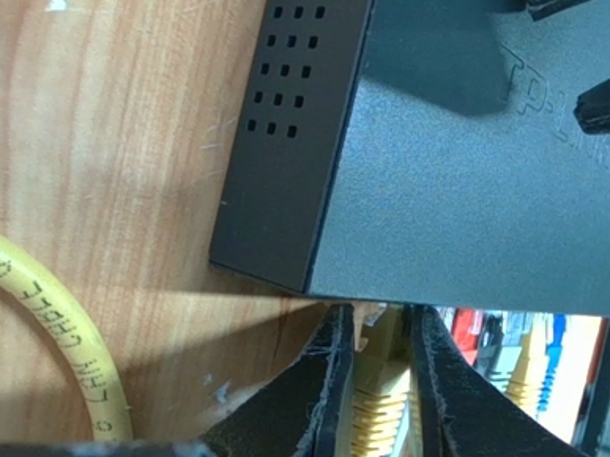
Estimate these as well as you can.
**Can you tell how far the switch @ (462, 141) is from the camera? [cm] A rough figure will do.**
13cm, roughly.

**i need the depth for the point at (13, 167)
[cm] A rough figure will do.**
10cm.

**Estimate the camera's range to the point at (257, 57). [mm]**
It's about 120mm away.

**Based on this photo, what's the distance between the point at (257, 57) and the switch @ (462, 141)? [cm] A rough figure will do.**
roughly 4cm

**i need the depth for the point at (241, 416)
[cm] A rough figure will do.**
It's 9cm away.

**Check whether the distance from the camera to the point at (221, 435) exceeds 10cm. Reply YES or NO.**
NO

